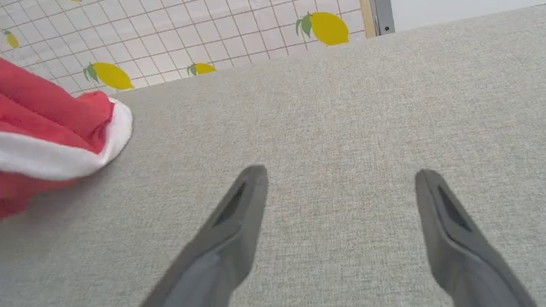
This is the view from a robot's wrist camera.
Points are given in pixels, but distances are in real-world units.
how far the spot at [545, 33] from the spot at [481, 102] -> 12.0 cm
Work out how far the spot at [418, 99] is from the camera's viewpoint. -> 25.0 cm
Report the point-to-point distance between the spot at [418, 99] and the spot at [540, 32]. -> 14.2 cm
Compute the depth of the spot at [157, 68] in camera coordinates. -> 89.6 cm
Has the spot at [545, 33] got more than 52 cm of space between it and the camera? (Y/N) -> N
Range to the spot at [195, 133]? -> 29.9 cm
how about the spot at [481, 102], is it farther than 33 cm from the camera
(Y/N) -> N
